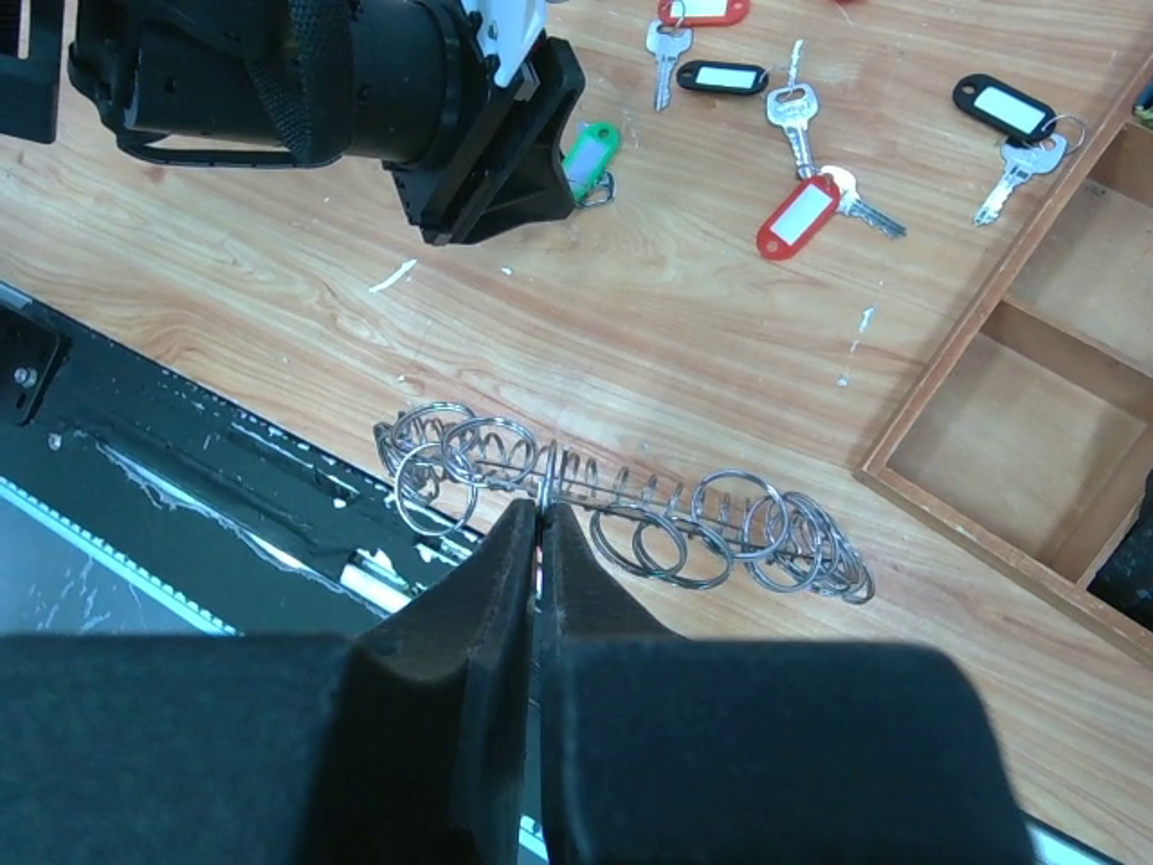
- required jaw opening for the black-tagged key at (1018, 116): 0.02 m
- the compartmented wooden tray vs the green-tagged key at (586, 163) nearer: the compartmented wooden tray
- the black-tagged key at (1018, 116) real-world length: 0.05 m
